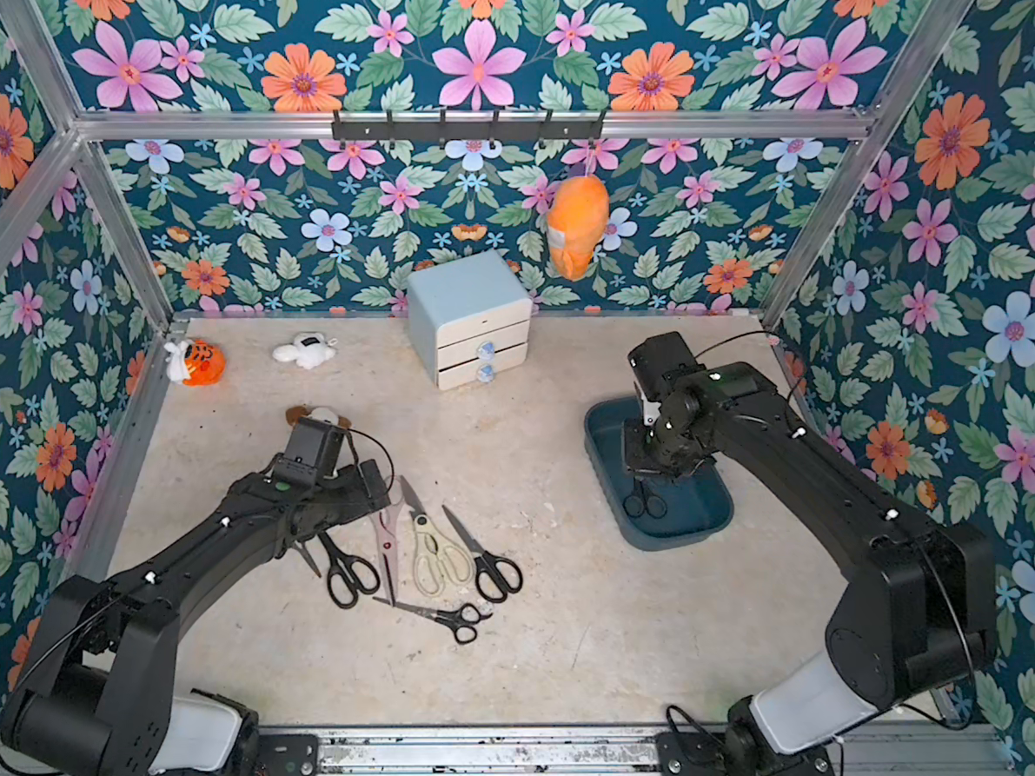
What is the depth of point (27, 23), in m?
0.828
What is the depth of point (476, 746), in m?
0.773
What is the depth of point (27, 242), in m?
0.889
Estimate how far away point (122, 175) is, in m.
1.040
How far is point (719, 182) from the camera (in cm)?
105.7
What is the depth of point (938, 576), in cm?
44.0
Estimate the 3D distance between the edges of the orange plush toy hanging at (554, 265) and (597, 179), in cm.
15.0
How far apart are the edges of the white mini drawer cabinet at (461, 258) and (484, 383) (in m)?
0.219
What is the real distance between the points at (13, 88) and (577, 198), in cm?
80.0
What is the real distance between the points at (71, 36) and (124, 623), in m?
0.800
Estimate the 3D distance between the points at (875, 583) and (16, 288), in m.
1.013
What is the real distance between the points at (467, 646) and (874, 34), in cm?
100.0
